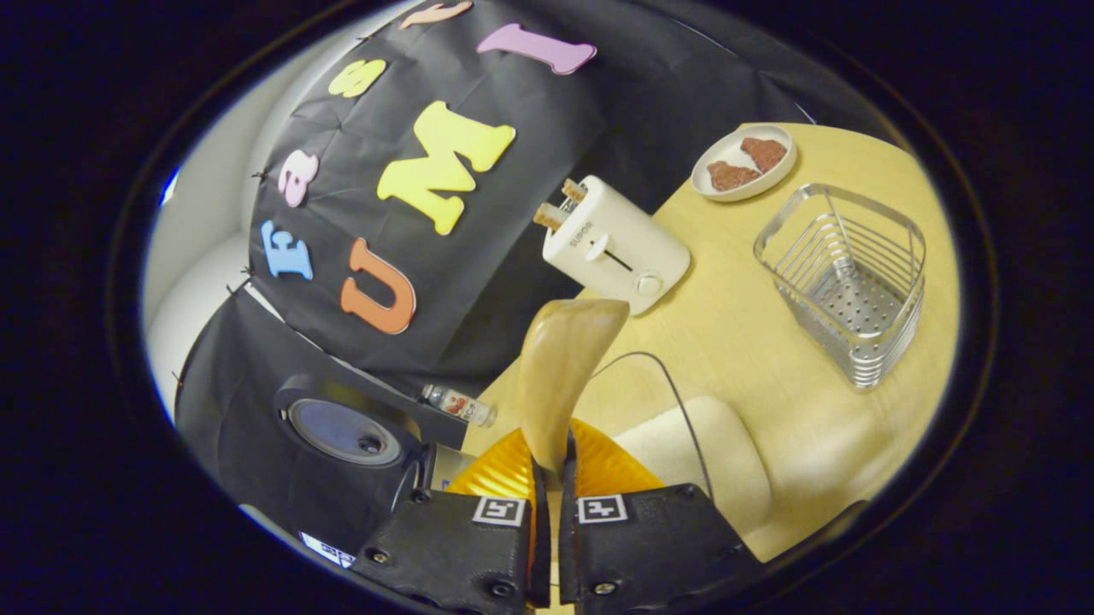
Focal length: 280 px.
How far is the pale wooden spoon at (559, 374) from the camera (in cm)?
9.3
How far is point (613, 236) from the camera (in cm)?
30.4
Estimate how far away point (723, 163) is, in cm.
33.3
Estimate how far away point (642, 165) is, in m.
0.554
